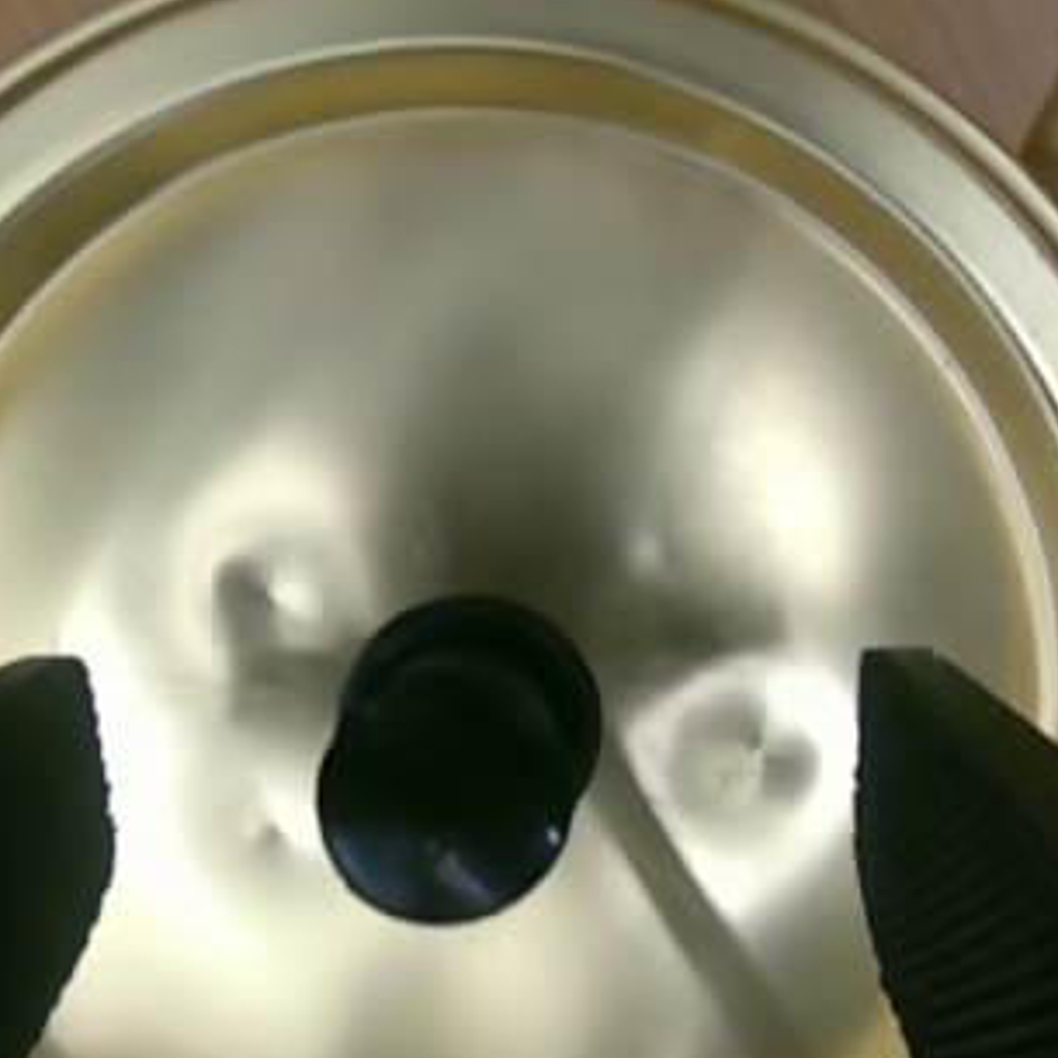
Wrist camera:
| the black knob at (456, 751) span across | 2.5 centimetres |
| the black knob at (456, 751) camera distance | 12.4 centimetres |
